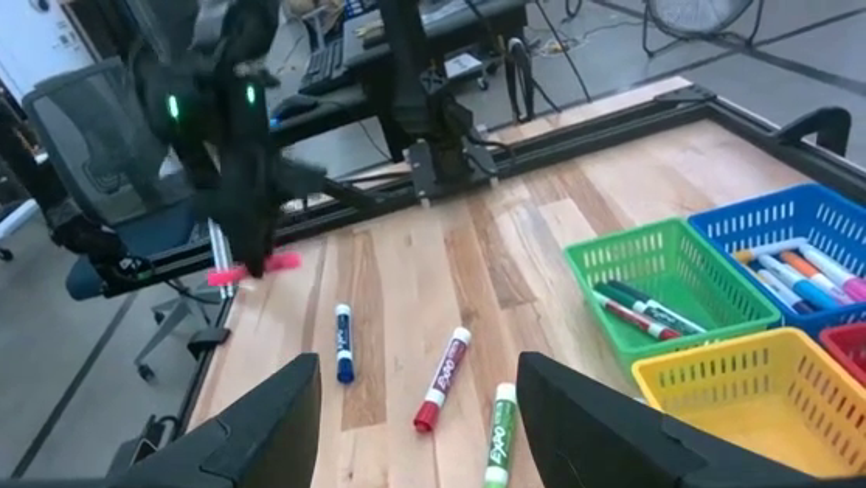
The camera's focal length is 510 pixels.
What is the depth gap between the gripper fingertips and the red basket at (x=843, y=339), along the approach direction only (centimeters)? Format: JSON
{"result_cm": 20.3}
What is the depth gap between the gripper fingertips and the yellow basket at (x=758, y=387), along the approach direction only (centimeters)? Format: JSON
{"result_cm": 21.9}
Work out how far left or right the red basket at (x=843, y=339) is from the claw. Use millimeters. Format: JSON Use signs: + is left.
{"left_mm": -304}
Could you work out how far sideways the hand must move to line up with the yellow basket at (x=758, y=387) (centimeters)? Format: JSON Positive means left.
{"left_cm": -27.2}
